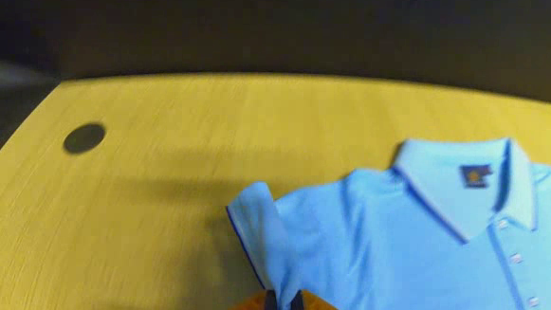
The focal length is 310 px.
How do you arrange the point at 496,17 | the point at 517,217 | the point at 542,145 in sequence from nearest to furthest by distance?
the point at 517,217 → the point at 496,17 → the point at 542,145

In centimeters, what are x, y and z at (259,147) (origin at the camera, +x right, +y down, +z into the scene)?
(-1.5, -0.8, 27.9)

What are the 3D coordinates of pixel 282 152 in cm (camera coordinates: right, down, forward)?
(0.6, -0.3, 27.5)

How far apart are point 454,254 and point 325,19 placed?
0.264 metres

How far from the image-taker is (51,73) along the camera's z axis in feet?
1.093

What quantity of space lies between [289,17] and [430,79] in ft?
0.656

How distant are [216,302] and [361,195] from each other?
139mm

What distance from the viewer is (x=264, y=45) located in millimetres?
312

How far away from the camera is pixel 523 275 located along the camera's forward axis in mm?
162

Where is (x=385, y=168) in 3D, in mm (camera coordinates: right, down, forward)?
(97, 13, 259)

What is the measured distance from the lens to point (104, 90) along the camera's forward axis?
350mm

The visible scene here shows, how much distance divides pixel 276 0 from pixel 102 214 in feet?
0.860

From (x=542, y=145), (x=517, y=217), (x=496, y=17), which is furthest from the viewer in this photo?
(x=542, y=145)

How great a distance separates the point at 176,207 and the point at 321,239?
0.114m

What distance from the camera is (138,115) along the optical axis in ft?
1.030

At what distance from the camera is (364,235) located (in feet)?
0.670

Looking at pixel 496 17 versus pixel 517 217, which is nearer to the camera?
pixel 517 217

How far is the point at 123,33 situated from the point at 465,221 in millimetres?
392

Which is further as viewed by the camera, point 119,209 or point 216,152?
point 216,152

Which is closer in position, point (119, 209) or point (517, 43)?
point (119, 209)

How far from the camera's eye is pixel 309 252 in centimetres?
19.9

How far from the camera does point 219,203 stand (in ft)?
0.764

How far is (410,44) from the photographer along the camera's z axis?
0.961 ft
